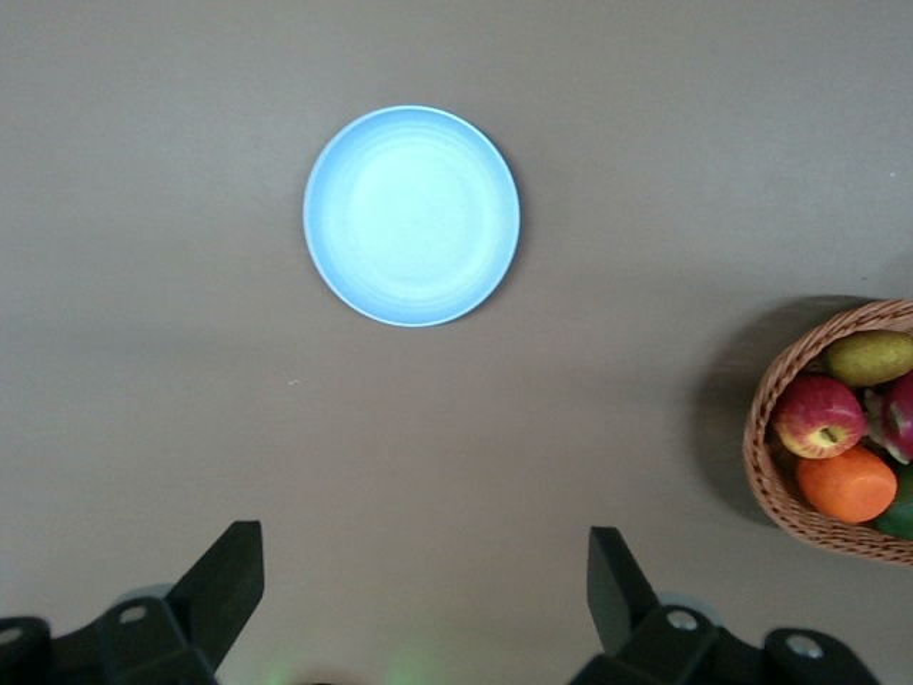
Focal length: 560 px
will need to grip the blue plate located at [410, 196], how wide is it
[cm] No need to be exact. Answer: It's about 20 centimetres across.
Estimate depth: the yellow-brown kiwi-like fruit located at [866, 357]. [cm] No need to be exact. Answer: About 47 centimetres.
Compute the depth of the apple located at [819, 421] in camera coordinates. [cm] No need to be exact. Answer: The depth is 47 centimetres.
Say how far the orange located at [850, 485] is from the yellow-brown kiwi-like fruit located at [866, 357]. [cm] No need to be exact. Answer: It's about 11 centimetres.
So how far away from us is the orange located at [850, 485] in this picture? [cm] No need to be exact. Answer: Roughly 48 centimetres.
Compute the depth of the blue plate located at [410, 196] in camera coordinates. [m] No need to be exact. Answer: The camera is 0.52 metres from the blue plate located at [410, 196].
